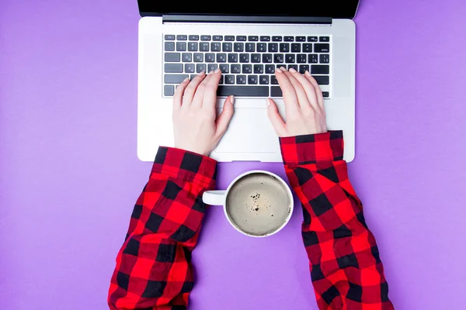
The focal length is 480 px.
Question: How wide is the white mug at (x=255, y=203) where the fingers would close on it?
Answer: 10.4 cm

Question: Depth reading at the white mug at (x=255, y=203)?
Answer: 74.9 cm

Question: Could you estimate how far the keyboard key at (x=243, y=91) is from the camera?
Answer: 78.8 cm

